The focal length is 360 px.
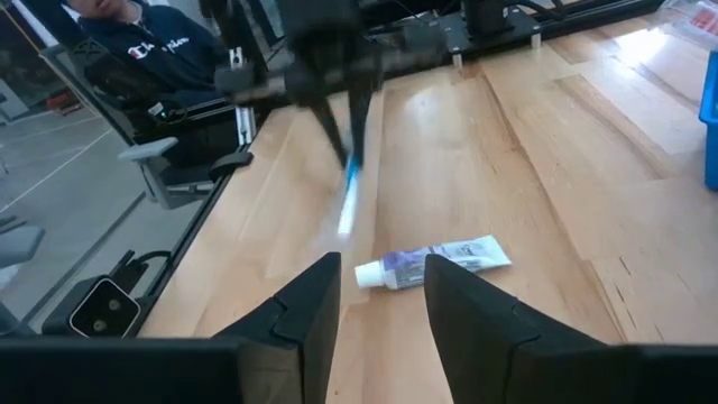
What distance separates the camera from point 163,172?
1.426m

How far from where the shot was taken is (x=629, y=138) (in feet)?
0.989

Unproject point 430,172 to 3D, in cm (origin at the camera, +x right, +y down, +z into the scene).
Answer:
(7.1, -3.0, 34.6)

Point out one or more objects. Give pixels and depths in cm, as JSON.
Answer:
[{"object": "seated person", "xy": [157, 45], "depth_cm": 133.1}]

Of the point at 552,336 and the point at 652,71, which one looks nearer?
the point at 552,336

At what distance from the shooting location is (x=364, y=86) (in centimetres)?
28.5

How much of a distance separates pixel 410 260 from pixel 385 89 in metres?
0.360

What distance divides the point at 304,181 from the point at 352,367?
22.8 cm

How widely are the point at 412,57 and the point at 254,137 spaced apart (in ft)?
1.061

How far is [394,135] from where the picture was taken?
1.391 feet

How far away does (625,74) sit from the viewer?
0.381 m

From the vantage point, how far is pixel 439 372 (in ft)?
0.653

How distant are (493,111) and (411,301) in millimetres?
257

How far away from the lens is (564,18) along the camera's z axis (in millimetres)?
505

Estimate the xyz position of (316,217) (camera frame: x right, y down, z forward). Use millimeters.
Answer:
(-36, 12, 342)

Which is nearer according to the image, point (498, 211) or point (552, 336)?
point (552, 336)

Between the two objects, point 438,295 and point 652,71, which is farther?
point 652,71

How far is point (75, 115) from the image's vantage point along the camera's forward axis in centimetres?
448.0
